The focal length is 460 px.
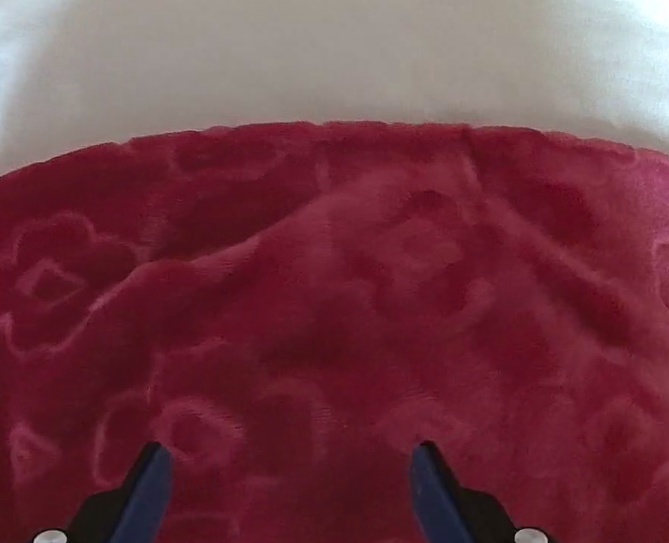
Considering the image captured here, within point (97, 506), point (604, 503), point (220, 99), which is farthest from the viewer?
point (220, 99)

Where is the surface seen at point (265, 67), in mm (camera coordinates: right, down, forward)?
(-32, -102, 214)

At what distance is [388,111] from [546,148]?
0.247ft

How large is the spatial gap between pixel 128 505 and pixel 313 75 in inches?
7.82

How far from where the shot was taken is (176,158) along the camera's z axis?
7.61 inches

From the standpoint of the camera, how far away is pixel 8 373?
0.17 meters

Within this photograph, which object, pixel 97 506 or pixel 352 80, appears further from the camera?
pixel 352 80

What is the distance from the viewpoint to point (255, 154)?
19.5 cm

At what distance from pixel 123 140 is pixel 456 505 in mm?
205

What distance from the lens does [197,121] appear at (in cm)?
20.4

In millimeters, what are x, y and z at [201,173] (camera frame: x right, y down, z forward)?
(-56, -43, 192)

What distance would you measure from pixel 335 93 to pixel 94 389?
16.9cm

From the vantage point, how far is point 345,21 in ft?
0.74

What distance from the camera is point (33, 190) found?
0.618 feet

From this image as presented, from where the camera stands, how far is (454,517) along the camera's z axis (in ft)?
0.26

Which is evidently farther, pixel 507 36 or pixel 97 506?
pixel 507 36

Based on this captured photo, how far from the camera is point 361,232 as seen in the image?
0.605ft

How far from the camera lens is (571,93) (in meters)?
0.21

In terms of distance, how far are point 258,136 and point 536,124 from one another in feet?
0.43

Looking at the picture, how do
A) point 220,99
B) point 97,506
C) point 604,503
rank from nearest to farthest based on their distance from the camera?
point 97,506 → point 604,503 → point 220,99

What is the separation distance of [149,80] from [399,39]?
5.10 inches

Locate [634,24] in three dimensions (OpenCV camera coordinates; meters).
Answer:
(0.208, -0.178, 0.237)

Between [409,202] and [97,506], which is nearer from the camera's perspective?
[97,506]
